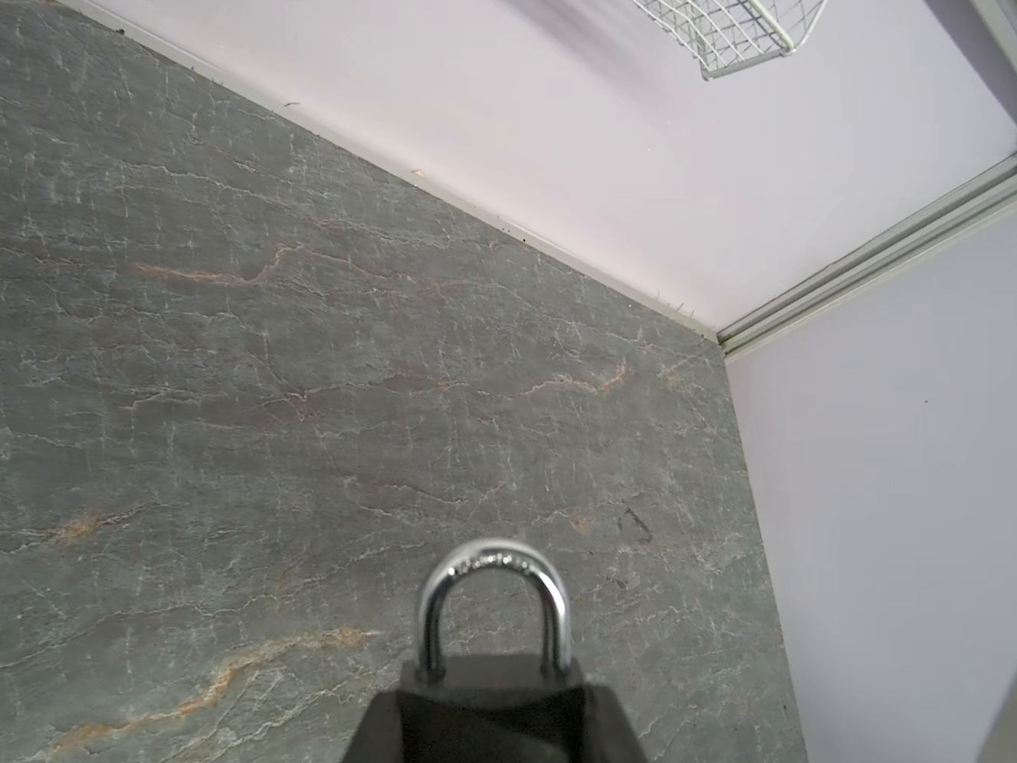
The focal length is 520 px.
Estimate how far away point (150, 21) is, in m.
0.424
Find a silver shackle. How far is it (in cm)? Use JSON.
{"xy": [490, 553], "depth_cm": 8.6}
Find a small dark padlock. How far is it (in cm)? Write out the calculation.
Position in the image: (490, 709)
Edges: (397, 693), (583, 693)
Size in pixels = 583 - 397 = 186 px
Physical size ≈ 3.1 cm
Distance from the camera = focal length * physical size / size in pixels = 520 * 3.1 / 186 = 8.7 cm
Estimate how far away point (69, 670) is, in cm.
26.7
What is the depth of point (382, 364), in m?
0.434
